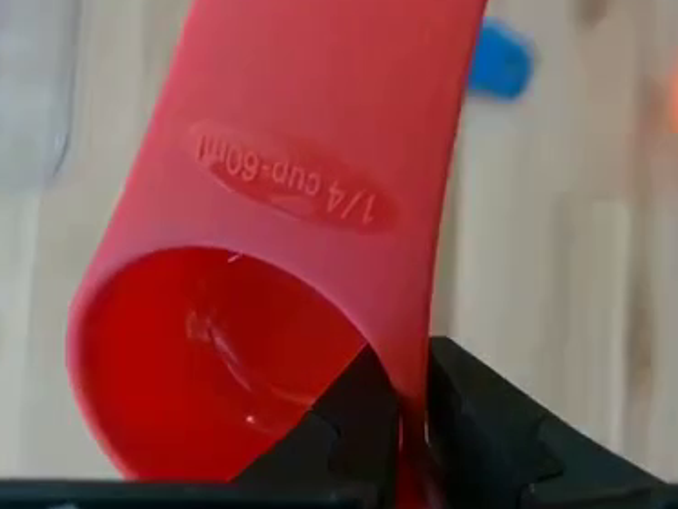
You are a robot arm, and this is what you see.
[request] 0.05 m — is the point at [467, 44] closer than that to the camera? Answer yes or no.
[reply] No.
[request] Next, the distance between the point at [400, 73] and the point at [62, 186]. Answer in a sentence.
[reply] The point at [62, 186] lies at a distance from the point at [400, 73] of about 0.286 m.
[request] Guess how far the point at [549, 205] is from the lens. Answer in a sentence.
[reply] By my estimate, the point at [549, 205] is 0.302 m from the camera.
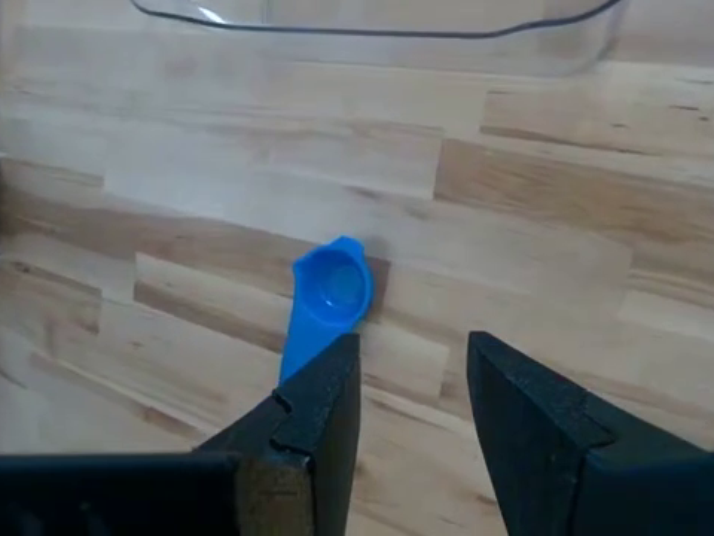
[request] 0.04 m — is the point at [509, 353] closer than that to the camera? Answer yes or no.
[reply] No.
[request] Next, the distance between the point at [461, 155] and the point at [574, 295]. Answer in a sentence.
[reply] The point at [574, 295] lies at a distance from the point at [461, 155] of about 0.106 m.
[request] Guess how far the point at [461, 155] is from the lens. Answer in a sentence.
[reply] By my estimate, the point at [461, 155] is 0.292 m from the camera.
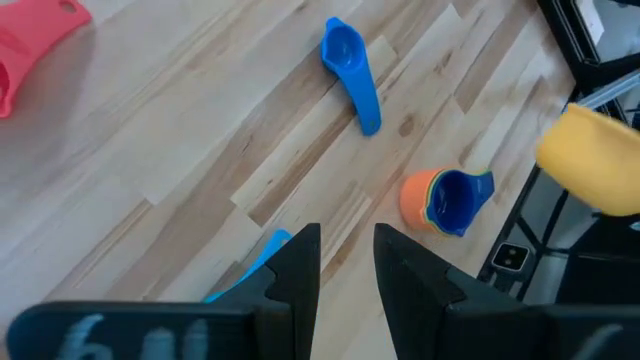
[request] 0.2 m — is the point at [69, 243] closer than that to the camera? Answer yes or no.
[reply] No.
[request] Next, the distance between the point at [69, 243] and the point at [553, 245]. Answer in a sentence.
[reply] The point at [553, 245] lies at a distance from the point at [69, 243] of about 2.726 m.
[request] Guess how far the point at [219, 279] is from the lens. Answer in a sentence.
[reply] By my estimate, the point at [219, 279] is 0.311 m from the camera.
